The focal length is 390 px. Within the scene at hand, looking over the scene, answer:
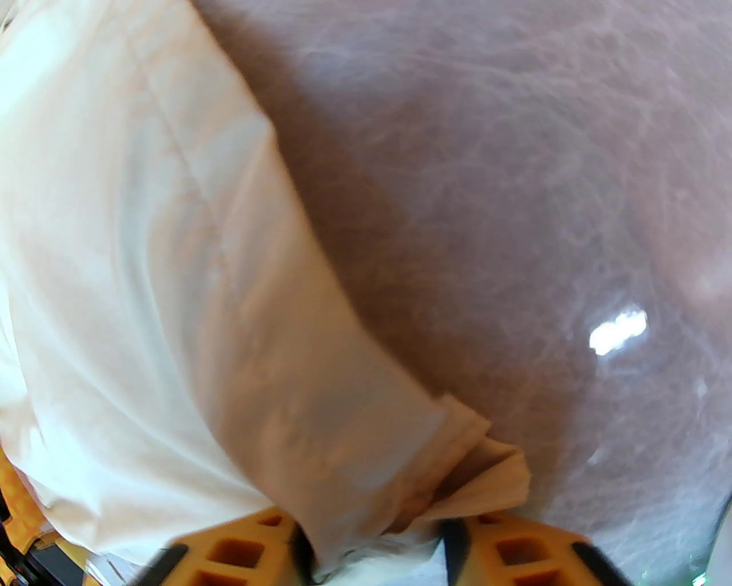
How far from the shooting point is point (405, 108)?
61mm

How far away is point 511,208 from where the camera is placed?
0.062m

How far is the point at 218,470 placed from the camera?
0.093 meters

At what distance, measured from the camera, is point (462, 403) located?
7.6 cm

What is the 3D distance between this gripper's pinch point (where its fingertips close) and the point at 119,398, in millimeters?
82

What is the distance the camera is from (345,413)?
6.8 cm

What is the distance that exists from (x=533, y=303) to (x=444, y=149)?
0.105 ft

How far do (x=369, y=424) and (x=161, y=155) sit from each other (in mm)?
69

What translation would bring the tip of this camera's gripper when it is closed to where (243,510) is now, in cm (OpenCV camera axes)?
(-3.8, 0.9, 0.7)

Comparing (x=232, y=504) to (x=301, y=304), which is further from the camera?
(x=232, y=504)

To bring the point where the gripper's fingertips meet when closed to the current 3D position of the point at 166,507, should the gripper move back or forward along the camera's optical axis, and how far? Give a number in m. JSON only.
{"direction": "forward", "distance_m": 0.022}

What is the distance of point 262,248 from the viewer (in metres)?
0.066

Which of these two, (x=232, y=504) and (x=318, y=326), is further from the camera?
(x=232, y=504)

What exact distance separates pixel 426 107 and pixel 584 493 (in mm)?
91

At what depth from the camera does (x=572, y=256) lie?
61 mm

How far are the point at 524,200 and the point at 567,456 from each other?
56 millimetres

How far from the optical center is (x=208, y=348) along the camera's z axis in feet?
0.239

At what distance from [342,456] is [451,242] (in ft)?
0.145

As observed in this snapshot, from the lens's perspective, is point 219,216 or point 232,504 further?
point 232,504

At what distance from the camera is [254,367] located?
0.227 ft

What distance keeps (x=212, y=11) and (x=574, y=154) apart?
0.087m

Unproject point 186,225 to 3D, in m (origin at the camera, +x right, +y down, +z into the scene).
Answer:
(-0.036, -0.017, 0.068)

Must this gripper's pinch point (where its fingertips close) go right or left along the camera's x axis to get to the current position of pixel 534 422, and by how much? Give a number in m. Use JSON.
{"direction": "right", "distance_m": 0.033}

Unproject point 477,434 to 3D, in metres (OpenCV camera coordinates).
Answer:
(0.022, 0.024, 0.070)

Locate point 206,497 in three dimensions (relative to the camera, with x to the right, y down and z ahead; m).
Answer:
(-0.050, 0.057, 0.100)
